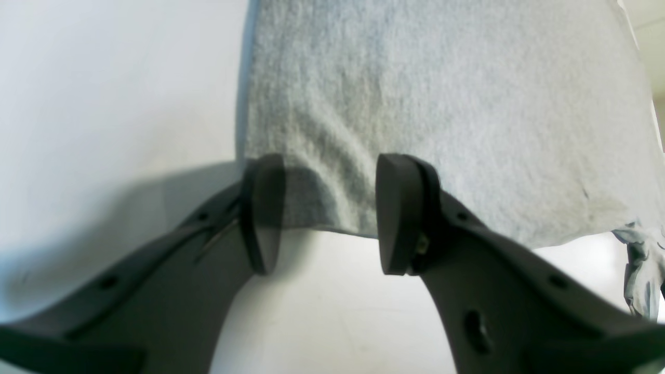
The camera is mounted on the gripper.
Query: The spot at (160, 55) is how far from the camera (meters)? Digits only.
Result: 0.102
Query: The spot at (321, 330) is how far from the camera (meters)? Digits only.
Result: 0.116
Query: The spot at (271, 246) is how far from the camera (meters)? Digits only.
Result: 0.094
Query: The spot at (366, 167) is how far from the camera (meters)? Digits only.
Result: 0.136
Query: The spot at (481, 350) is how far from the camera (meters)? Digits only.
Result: 0.068
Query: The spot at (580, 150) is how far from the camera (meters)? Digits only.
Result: 0.251
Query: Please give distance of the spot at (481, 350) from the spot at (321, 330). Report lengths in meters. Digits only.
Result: 0.067
